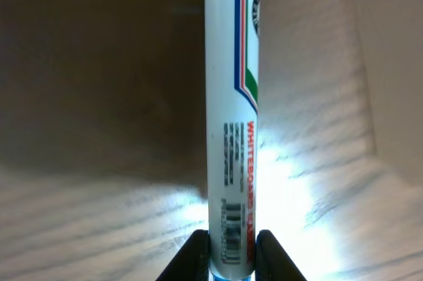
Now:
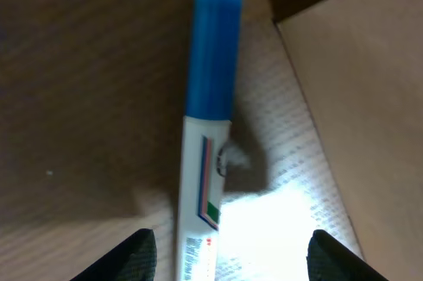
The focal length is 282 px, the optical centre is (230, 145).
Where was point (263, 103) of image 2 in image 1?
out of view
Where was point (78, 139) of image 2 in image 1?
out of view
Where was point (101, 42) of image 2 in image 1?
out of view
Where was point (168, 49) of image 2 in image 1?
out of view
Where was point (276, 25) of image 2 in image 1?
out of view
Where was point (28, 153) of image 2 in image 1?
out of view
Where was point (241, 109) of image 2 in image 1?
out of view
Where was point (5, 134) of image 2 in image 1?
out of view
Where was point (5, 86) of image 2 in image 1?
out of view
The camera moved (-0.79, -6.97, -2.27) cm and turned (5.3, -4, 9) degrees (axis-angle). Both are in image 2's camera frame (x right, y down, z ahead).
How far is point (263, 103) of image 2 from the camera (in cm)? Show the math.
In image 1: out of view, so can't triangulate
Estimated depth ≈ 10.7 cm
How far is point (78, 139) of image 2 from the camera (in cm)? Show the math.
In image 1: out of view, so can't triangulate
Estimated depth ≈ 9.8 cm
